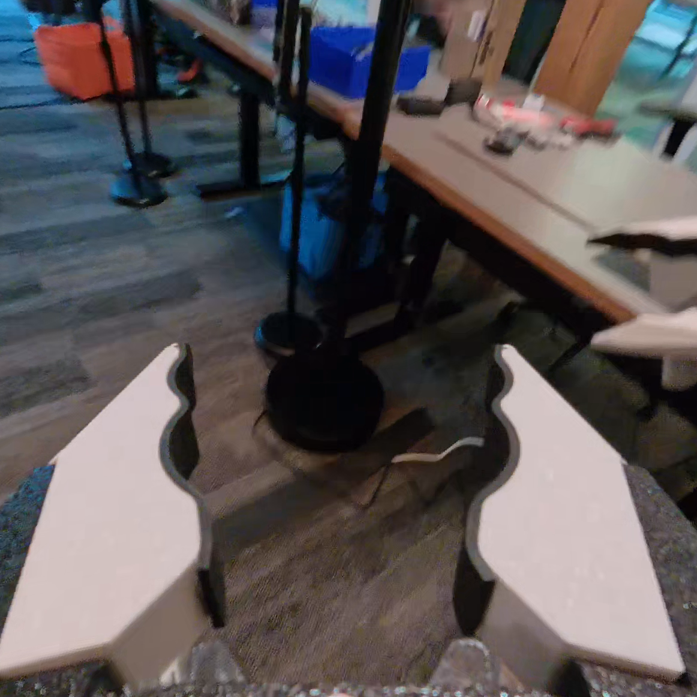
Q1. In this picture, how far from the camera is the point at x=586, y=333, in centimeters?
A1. Its depth is about 92.9 cm.

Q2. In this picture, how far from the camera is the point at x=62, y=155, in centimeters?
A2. Its depth is about 248.5 cm.

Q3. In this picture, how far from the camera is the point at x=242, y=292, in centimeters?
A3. Its depth is about 191.8 cm.

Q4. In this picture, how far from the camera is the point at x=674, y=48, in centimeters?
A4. Its depth is about 412.2 cm.

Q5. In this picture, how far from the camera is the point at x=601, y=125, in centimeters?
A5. Its depth is about 141.1 cm.

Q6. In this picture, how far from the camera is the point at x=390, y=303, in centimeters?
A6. Its depth is about 200.7 cm.

